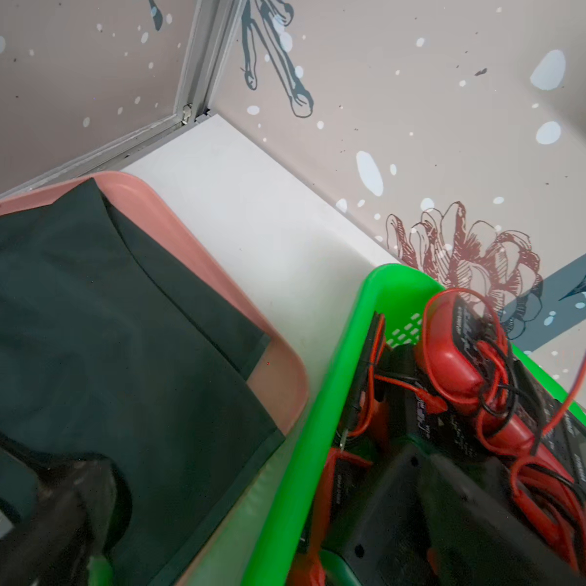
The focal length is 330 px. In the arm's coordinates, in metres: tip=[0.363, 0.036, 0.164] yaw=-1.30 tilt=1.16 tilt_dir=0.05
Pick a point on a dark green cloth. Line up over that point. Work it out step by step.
Dark green cloth: at (50, 316)
Spot straight below the gripper: (162, 511)
Gap right in the picture ≈ -0.095 m
Gap up in the picture ≈ 0.102 m
Picture right, in the arm's axes = (cos(yaw), sin(yaw)) = (cos(-1.30), sin(-1.30)) = (0.267, -0.964)
Picture up, in the arm's axes = (-sin(yaw), cos(yaw)) = (0.964, 0.267)
Move = gap right × picture right + gap up × picture up = -0.095 × (0.267, -0.964) + 0.102 × (0.964, 0.267) = (0.073, 0.119) m
Target = tip + move = (0.363, 0.036) + (0.073, 0.119) = (0.436, 0.155) m
Distance to move = √(0.073² + 0.119²) = 0.140 m
Lined up before moving (within 0.02 m)? 0.140 ≥ 0.02, so no
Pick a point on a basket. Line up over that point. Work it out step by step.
Basket: at (395, 291)
Spot straight below the gripper: (162, 511)
Gap right in the picture ≈ 0.148 m
Gap up in the picture ≈ 0.145 m
Picture right, in the arm's axes = (cos(yaw), sin(yaw)) = (cos(-1.30), sin(-1.30)) = (0.267, -0.964)
Picture up, in the arm's axes = (-sin(yaw), cos(yaw)) = (0.964, 0.267)
Move = gap right × picture right + gap up × picture up = 0.148 × (0.267, -0.964) + 0.145 × (0.964, 0.267) = (0.179, -0.104) m
Target = tip + move = (0.363, 0.036) + (0.179, -0.104) = (0.542, -0.068) m
Distance to move = √(0.179² + (-0.104)²) = 0.207 m
Lined up before moving (within 0.02 m)? 0.207 ≥ 0.02, so no
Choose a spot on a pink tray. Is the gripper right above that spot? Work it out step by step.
Pink tray: at (278, 383)
Spot straight below the gripper: (162, 511)
Gap right in the picture ≈ 0.082 m
Gap up in the picture ≈ 0.090 m
Picture right, in the arm's axes = (cos(yaw), sin(yaw)) = (cos(-1.30), sin(-1.30)) = (0.267, -0.964)
Picture up, in the arm's axes = (-sin(yaw), cos(yaw)) = (0.964, 0.267)
Move = gap right × picture right + gap up × picture up = 0.082 × (0.267, -0.964) + 0.090 × (0.964, 0.267) = (0.109, -0.055) m
Target = tip + move = (0.363, 0.036) + (0.109, -0.055) = (0.472, -0.019) m
Distance to move = √(0.109² + (-0.055)²) = 0.122 m
Lined up (within 0.02 m)? 0.122 ≥ 0.02, so no
